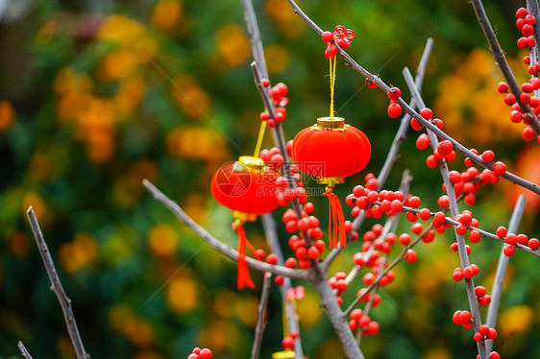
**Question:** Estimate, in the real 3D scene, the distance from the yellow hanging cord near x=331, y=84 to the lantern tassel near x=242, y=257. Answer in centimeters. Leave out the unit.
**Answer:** 13.4

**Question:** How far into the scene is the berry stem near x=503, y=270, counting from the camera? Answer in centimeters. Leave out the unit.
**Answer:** 48.1

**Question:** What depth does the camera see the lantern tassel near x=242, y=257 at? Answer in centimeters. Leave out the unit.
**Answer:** 53.7

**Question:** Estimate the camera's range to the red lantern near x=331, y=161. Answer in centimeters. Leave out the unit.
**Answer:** 46.3

